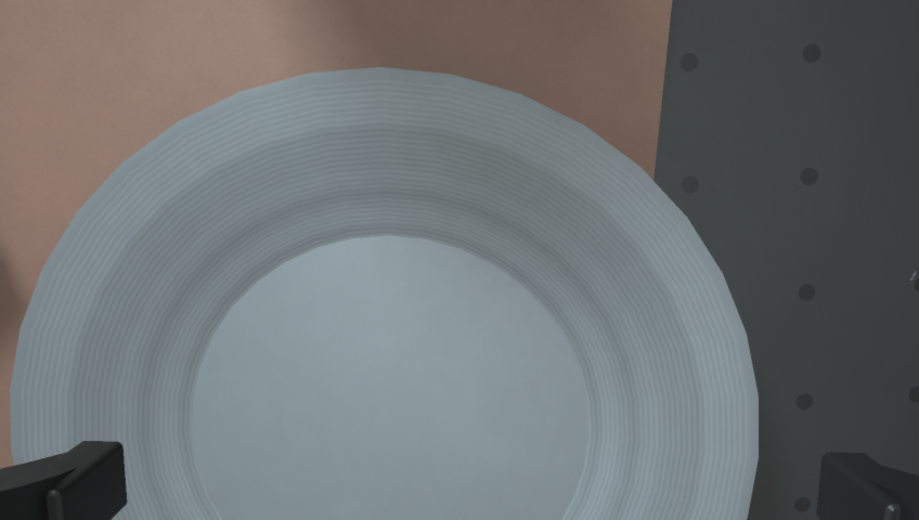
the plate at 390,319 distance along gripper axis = 0.096m
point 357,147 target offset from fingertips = left by 0.032m, up by 0.054m and forward by 0.085m
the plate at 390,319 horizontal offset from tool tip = left by 0.024m
